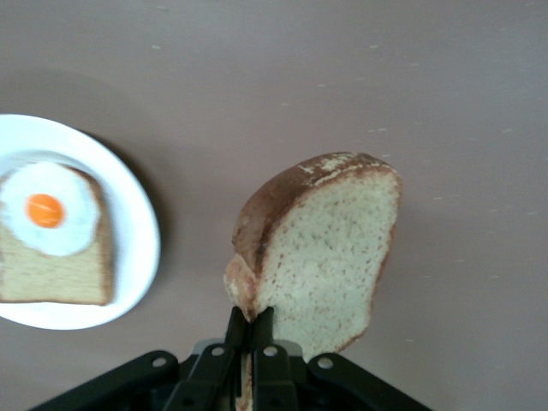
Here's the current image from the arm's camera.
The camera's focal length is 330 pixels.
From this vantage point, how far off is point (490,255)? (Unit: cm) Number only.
37.7
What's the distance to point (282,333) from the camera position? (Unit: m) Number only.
0.171
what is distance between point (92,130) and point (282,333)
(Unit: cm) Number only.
27.9
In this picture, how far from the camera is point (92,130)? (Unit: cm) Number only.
32.5
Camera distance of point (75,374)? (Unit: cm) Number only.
42.3
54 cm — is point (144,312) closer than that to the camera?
Yes
